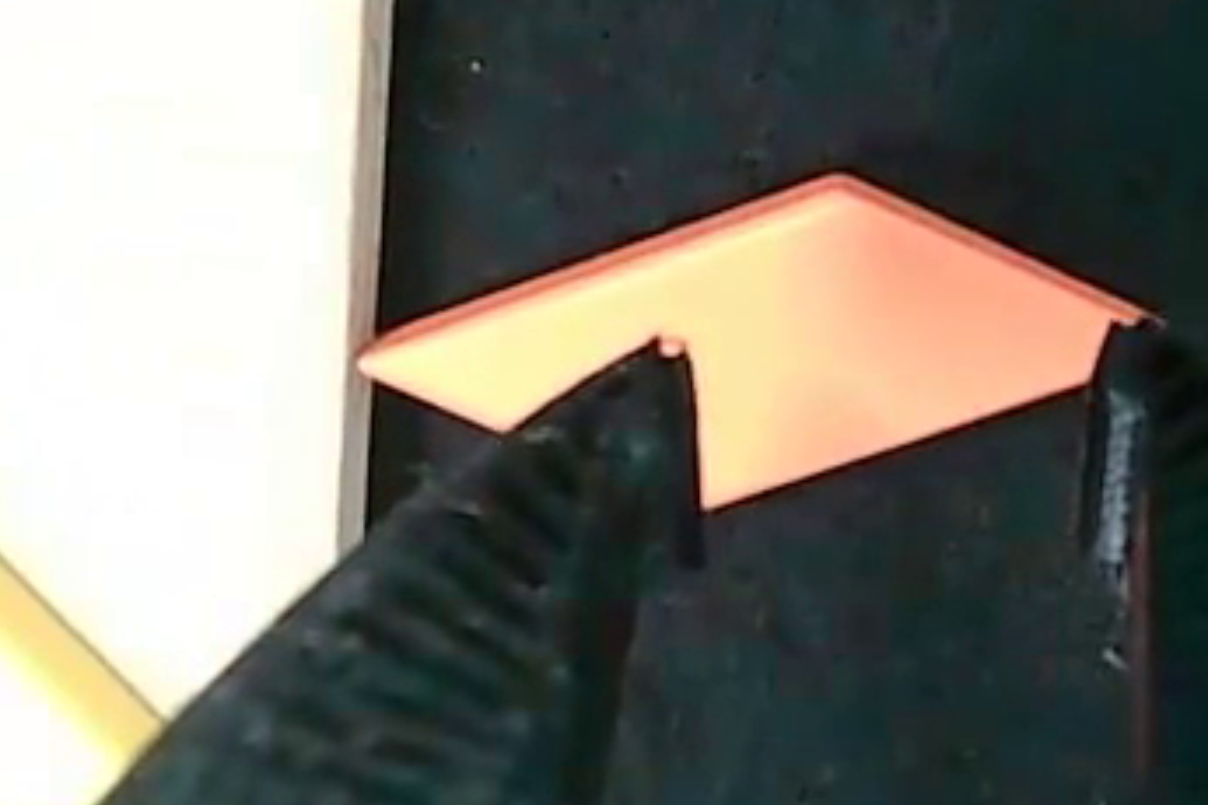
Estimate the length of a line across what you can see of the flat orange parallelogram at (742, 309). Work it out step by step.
Actual size: about 2.7 cm
Edges: (711, 217), (801, 479)
Size in the image = sqrt((801 - 711)^2 + (479 - 217)^2) = 277 px
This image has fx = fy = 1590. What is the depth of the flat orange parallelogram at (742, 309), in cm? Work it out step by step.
Depth = focal length * actual size / size in the image = 1590 * 2.7 / 277 = 15.5 cm
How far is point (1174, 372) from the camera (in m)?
0.12
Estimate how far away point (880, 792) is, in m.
0.17
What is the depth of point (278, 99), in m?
0.15
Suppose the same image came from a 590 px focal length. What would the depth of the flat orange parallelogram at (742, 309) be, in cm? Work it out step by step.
Depth = focal length * actual size / size in the image = 590 * 2.7 / 277 = 5.8 cm
